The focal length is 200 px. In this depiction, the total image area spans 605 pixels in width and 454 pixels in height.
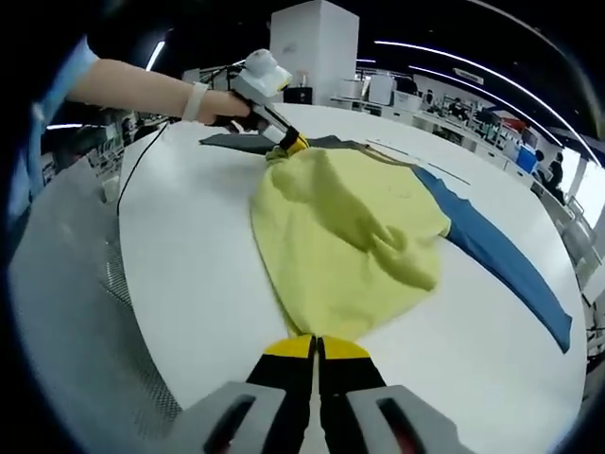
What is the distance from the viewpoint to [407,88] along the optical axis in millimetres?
2838

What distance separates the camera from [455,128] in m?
1.77

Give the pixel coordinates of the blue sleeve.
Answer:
(492,245)

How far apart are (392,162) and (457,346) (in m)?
0.33

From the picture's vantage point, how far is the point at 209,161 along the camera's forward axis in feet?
1.14

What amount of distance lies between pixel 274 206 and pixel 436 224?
0.18 m

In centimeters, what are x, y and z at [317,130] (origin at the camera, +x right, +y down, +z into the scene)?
(1.3, -32.0, 51.3)

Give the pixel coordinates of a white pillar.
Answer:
[312, 47]

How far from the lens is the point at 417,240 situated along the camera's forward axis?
0.539 feet

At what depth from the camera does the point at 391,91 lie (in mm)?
1717

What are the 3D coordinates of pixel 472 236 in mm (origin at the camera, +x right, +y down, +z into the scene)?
(209, -7, 201)

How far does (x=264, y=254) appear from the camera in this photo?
6.76 inches

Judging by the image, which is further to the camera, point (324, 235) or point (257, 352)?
point (324, 235)

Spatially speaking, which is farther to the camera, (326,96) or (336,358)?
(326,96)

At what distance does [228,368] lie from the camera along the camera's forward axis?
0.333 ft

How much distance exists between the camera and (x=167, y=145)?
0.52 m

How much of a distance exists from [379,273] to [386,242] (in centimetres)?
2.8

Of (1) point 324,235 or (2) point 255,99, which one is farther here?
(2) point 255,99

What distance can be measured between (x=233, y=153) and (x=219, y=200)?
0.649 feet

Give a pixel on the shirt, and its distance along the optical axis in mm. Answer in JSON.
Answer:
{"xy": [331, 227], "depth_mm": 194}
